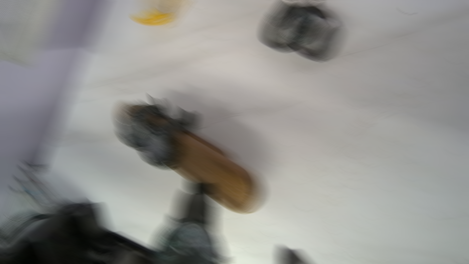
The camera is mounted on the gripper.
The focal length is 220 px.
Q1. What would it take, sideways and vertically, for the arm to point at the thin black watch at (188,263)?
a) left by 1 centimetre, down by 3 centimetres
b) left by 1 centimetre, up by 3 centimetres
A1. a

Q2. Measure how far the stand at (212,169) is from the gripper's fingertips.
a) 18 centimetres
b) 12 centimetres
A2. a

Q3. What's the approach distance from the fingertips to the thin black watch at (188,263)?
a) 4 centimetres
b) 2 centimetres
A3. b

